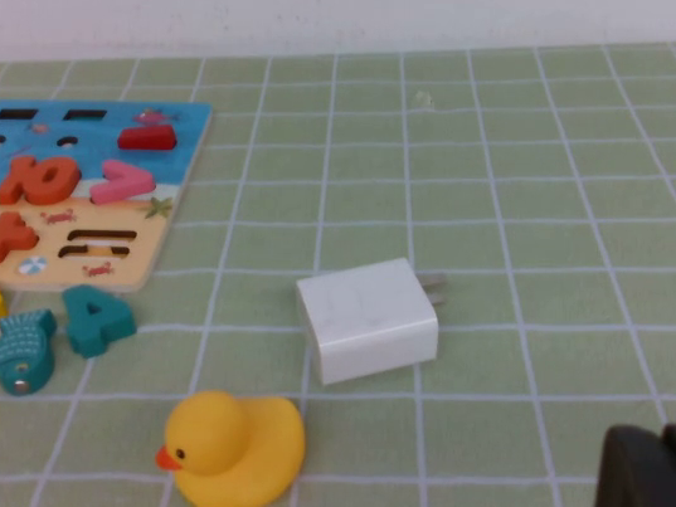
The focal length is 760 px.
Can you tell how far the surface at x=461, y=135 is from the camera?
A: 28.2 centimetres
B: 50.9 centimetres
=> B
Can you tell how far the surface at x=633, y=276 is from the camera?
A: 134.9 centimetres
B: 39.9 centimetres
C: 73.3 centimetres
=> B
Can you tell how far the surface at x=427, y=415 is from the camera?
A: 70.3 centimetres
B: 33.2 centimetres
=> B
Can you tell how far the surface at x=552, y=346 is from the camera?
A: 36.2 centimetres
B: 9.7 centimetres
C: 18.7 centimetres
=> A
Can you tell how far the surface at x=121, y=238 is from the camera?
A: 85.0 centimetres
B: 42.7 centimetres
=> B
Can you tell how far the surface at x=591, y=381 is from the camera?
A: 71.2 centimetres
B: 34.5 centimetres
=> B
